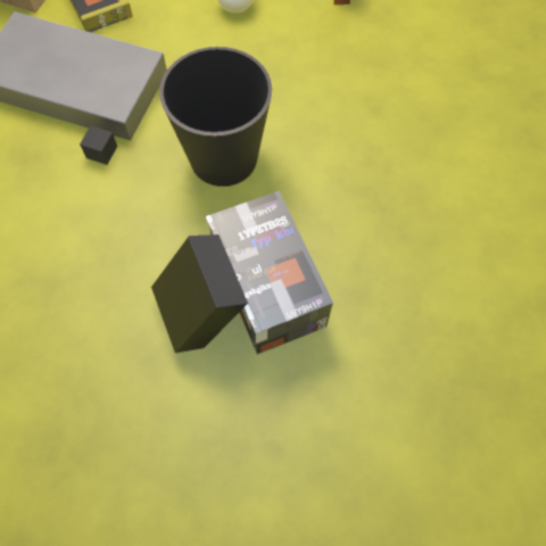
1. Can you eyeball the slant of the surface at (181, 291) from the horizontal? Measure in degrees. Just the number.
57
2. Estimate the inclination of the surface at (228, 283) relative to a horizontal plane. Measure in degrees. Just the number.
33
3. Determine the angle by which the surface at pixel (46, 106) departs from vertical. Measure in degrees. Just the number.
1
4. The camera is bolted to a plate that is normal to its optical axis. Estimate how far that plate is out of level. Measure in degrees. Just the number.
24
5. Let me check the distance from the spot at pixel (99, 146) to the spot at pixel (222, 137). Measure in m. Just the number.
0.139
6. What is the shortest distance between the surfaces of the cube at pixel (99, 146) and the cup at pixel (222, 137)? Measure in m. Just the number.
0.065
